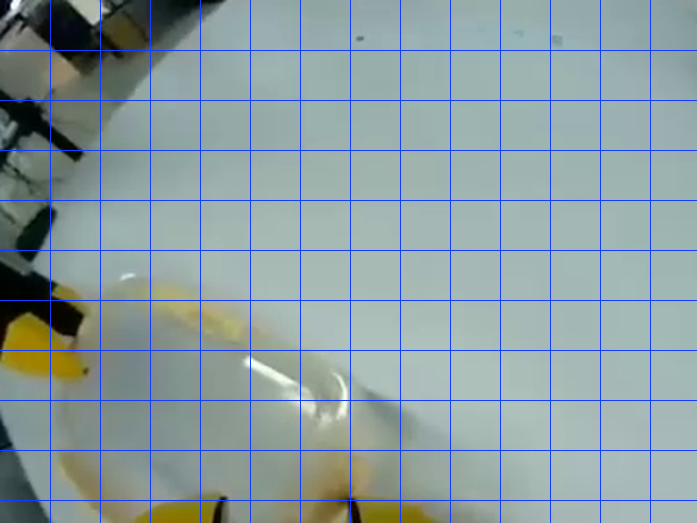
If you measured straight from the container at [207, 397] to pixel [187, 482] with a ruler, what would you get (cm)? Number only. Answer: 5.8
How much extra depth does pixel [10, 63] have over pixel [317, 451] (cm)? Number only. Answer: 276.5
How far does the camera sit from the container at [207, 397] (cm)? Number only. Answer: 22.0
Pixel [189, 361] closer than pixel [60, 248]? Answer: yes
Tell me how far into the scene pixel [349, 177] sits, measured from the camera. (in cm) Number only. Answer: 27.5
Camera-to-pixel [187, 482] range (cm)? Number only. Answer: 18.2
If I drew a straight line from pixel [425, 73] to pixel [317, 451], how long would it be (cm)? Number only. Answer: 31.6
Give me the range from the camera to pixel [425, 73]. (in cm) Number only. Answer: 31.4
